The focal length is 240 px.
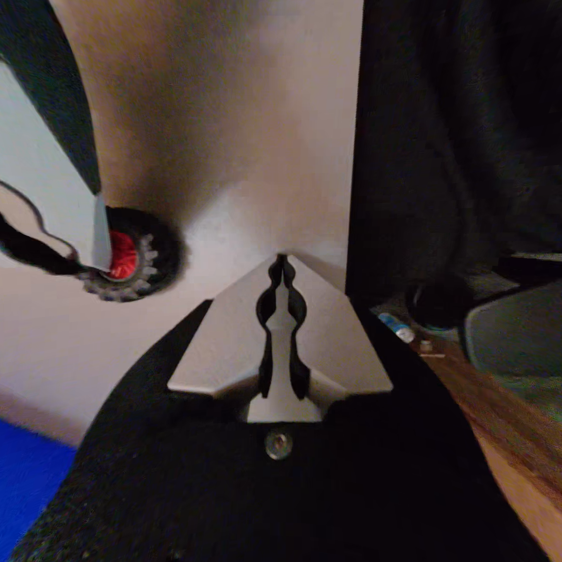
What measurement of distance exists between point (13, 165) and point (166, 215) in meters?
0.088

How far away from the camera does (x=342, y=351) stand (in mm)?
76

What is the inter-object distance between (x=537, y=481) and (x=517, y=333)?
345mm

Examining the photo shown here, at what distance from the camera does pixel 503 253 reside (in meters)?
0.219

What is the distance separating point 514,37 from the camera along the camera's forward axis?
137 mm

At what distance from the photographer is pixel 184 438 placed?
0.051 meters

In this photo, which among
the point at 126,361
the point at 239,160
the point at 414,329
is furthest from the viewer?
the point at 414,329

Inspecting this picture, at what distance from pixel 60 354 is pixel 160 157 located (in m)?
0.161

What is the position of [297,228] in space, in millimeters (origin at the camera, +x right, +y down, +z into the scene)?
(11, -35, 158)

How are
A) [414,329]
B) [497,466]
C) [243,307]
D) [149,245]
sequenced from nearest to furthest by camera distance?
[243,307]
[149,245]
[497,466]
[414,329]

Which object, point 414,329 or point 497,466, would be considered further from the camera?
point 414,329

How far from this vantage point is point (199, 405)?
0.200 feet

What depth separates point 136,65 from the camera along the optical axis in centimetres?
14.7

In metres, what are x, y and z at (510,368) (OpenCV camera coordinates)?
(0.201, 0.077, 0.206)

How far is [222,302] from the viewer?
0.095m

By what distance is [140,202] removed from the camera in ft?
0.520

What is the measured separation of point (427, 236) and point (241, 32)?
209 mm

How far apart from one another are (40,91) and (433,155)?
22.4 centimetres

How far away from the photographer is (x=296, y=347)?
0.250 ft

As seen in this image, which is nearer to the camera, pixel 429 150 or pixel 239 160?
pixel 239 160

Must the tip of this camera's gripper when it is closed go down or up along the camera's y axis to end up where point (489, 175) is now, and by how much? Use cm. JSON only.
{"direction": "up", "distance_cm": 6.4}

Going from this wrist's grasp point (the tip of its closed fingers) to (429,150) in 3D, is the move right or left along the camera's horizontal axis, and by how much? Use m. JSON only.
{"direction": "right", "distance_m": 0.115}

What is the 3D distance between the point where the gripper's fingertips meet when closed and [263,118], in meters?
0.089

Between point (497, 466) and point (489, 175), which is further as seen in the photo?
point (497, 466)

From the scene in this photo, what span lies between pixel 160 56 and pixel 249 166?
3.34 inches

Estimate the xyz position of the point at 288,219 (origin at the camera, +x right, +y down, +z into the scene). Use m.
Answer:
(0.005, -0.041, 0.157)

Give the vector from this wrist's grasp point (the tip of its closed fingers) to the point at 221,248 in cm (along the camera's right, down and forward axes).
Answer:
(-4.1, -0.8, 0.9)
